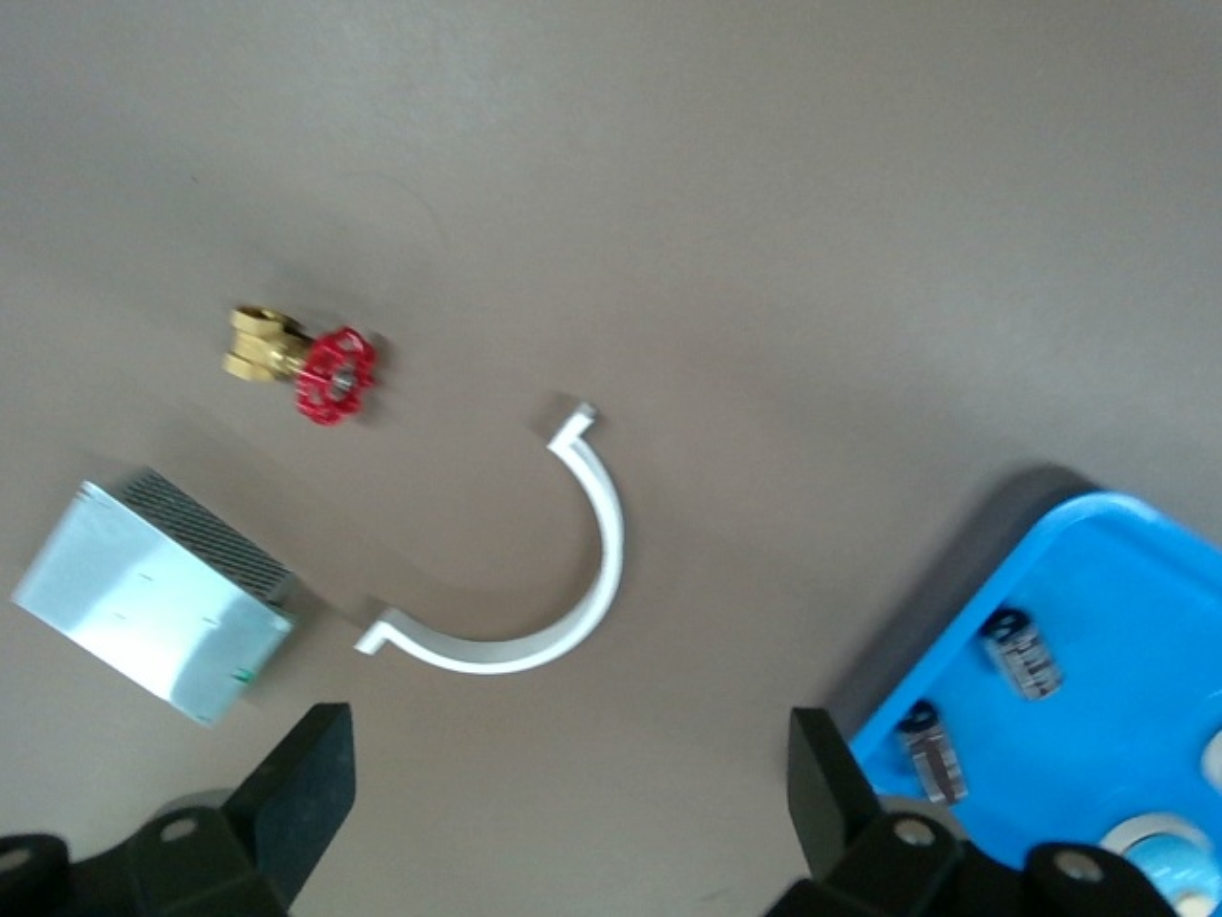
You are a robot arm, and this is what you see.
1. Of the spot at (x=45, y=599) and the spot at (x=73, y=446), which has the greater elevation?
the spot at (x=45, y=599)
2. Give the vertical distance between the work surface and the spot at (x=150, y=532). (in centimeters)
approx. 3.7 centimeters
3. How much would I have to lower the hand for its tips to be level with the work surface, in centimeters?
approx. 25.9 centimeters
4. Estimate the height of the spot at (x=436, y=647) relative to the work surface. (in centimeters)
approx. 1.7 centimeters
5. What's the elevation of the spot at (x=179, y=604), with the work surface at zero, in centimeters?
approx. 3.8 centimeters
